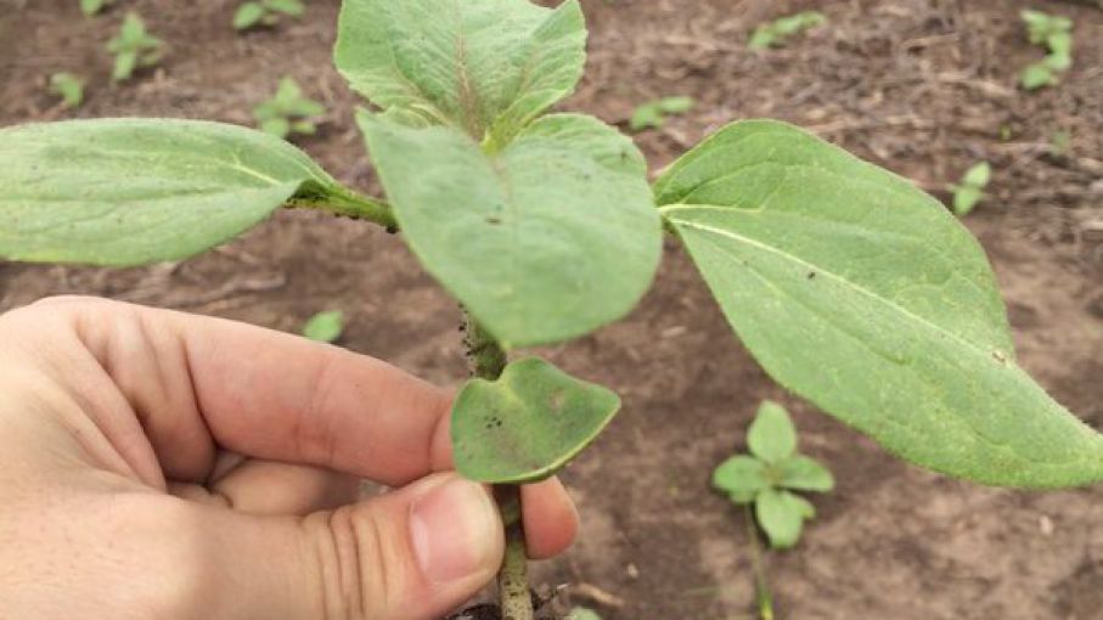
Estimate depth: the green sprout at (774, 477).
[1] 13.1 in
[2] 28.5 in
2
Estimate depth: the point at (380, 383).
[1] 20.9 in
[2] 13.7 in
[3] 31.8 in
1
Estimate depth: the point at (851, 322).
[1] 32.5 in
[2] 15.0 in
2
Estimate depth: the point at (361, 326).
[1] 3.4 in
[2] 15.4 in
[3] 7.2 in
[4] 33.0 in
4
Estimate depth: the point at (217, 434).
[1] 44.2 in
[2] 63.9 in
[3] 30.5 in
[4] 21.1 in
4
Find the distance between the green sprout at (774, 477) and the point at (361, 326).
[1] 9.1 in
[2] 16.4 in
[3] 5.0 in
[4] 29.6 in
1
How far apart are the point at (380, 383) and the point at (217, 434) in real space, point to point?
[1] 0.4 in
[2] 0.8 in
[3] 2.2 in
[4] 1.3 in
3
